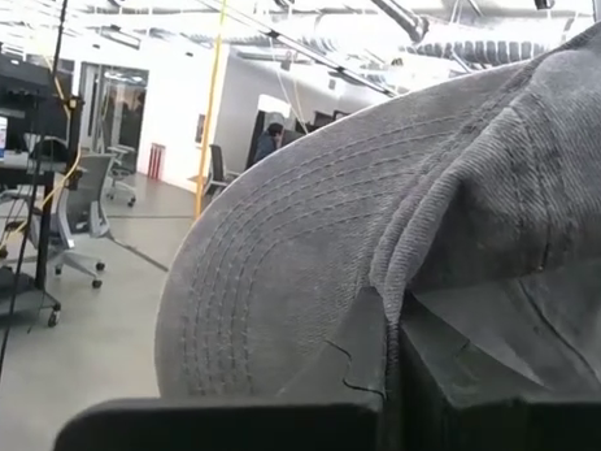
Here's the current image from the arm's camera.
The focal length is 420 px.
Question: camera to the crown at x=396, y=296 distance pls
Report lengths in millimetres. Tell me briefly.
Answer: The camera sees the crown at x=396, y=296 at a depth of 92 millimetres.

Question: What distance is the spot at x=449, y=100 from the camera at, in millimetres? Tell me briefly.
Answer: The spot at x=449, y=100 has a depth from the camera of 113 millimetres.

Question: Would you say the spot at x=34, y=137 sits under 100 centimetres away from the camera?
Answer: No

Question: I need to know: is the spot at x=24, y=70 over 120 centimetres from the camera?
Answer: Yes

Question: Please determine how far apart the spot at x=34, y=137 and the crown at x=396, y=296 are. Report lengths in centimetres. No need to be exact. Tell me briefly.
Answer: Measured in 3D, the distance from the spot at x=34, y=137 to the crown at x=396, y=296 is 275 centimetres.

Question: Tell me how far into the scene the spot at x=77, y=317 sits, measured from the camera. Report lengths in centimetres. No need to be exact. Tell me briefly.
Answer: The camera is separated from the spot at x=77, y=317 by 284 centimetres.

